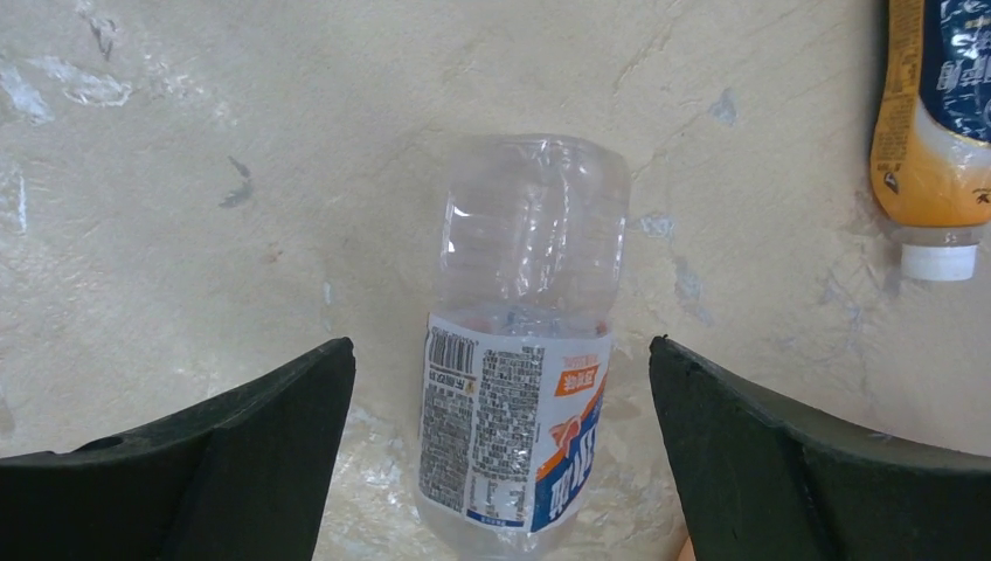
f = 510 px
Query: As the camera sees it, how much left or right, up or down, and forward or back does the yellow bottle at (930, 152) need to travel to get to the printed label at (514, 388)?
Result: left by 8.0 in, down by 3.9 in, back by 2.7 in
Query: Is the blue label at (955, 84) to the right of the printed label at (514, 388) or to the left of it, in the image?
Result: right
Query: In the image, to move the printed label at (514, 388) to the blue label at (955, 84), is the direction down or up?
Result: up
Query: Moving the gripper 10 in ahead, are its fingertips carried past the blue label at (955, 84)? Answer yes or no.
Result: yes
